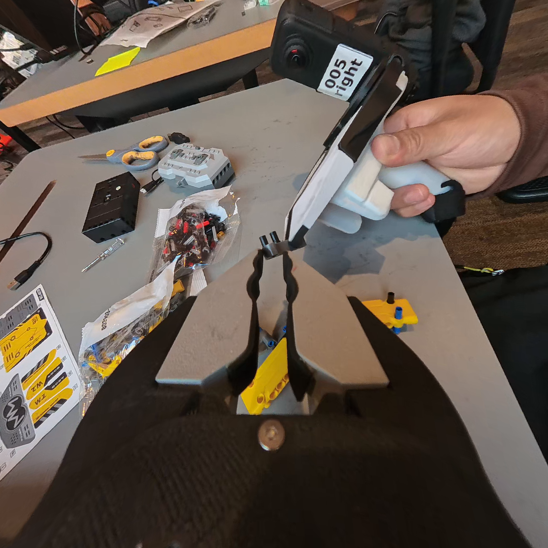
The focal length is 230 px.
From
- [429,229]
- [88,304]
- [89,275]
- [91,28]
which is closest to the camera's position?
[429,229]

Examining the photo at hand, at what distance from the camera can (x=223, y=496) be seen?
41mm

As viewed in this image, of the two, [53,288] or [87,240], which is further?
[87,240]

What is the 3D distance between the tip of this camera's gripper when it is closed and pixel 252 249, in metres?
0.102

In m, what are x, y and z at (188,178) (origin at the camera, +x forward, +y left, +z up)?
(0.290, 0.108, 0.121)

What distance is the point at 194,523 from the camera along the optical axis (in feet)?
0.127

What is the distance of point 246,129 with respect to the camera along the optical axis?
1.232 ft

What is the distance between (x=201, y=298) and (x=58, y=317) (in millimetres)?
282

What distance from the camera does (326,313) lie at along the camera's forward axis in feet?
0.283

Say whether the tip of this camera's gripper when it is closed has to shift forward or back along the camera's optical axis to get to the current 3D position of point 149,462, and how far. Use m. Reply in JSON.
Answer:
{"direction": "back", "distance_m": 0.107}

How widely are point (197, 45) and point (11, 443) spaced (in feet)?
1.905

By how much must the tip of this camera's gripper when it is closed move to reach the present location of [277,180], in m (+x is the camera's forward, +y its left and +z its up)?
(0.144, -0.005, 0.106)

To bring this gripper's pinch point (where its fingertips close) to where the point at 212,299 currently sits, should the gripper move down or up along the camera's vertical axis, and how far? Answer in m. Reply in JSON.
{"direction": "down", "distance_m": 0.025}

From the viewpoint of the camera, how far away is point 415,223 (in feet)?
0.722

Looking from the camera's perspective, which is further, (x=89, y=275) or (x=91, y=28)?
(x=91, y=28)

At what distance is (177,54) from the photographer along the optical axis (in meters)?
0.402

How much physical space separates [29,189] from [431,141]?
0.660m

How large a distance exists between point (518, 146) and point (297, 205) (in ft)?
0.544

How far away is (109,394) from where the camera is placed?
61 mm

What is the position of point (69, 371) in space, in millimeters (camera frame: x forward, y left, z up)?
(227, 202, -96)

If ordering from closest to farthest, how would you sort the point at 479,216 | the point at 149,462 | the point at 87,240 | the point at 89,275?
the point at 149,462, the point at 89,275, the point at 87,240, the point at 479,216

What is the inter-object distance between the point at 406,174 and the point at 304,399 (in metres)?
0.190

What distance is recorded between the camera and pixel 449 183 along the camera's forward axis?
190 millimetres

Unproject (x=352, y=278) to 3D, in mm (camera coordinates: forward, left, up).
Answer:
(207, -71, -4)

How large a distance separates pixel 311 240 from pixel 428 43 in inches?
32.59

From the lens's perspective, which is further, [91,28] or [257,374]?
[91,28]

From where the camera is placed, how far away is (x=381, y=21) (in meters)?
0.769
